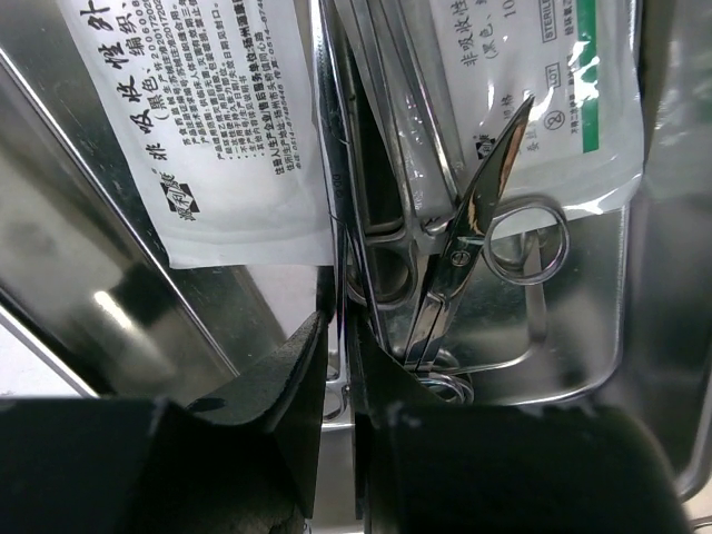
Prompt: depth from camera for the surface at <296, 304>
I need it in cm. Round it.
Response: About 15 cm.

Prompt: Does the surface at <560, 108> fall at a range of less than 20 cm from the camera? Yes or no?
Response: Yes.

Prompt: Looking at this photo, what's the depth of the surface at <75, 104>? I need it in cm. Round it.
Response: About 11 cm.

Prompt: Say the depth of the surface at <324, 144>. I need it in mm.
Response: About 103 mm.

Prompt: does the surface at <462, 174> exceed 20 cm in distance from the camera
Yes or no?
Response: No.

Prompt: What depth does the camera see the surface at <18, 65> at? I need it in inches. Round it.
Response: About 4 in.

